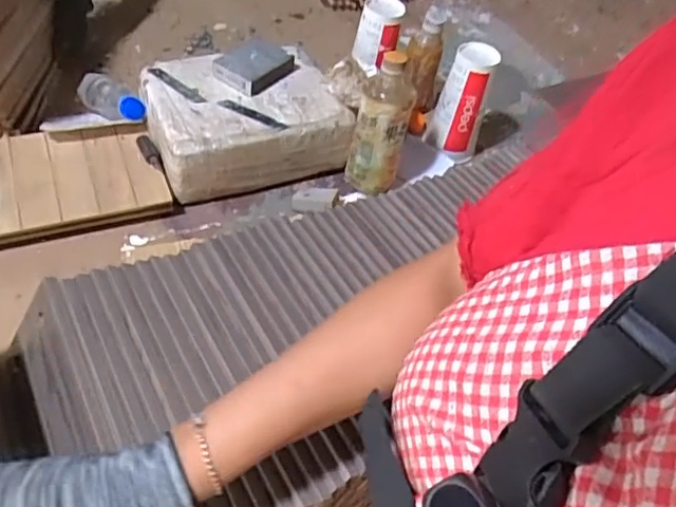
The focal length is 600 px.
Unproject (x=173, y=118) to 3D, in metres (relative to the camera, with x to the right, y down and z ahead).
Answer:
(-0.215, -0.176, 0.781)

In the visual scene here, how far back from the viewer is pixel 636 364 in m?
0.197

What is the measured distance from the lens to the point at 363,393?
1.335 feet

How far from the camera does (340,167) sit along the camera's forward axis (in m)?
0.904

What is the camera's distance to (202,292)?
23.51 inches

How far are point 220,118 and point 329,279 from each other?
0.305 m

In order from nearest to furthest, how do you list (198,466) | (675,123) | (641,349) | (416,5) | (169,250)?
(641,349)
(675,123)
(198,466)
(169,250)
(416,5)

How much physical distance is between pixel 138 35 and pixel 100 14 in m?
0.076

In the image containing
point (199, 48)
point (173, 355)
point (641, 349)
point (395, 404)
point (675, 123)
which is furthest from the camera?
point (199, 48)

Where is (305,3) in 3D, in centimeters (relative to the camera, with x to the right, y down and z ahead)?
(-6.5, -50.2, 119.8)

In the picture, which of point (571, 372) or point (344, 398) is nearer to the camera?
point (571, 372)

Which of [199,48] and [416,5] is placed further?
[416,5]

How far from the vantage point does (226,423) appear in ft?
1.285

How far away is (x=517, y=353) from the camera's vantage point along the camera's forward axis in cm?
24.7

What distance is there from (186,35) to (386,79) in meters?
0.494

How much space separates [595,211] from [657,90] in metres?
0.054

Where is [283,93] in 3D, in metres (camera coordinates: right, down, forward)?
(-0.078, -0.228, 0.851)

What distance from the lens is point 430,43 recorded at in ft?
3.021

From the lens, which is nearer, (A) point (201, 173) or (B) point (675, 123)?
(B) point (675, 123)

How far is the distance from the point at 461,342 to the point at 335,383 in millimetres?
149

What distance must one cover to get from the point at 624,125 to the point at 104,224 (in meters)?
0.667

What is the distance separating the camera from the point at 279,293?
23.85 inches

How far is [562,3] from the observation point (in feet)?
4.454
